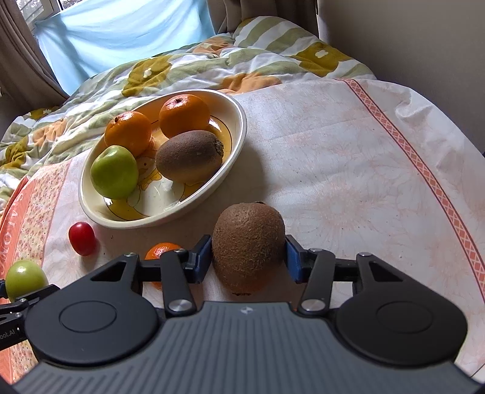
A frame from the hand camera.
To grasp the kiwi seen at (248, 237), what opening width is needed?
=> Roughly 0.040 m
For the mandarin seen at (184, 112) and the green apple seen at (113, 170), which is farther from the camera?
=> The mandarin
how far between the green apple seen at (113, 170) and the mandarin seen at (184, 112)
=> Roughly 0.094 m
